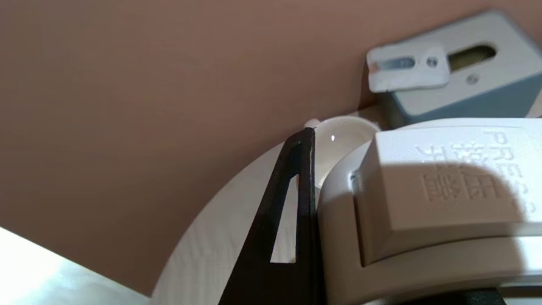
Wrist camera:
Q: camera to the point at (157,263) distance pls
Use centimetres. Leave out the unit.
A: 75.1
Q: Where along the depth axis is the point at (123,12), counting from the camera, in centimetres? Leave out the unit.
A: 36.5
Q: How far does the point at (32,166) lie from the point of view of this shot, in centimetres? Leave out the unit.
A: 48.1
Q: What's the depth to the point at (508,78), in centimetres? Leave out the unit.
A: 39.9
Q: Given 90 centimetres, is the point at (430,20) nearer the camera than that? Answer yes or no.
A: yes
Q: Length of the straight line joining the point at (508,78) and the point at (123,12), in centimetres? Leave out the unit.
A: 38.6
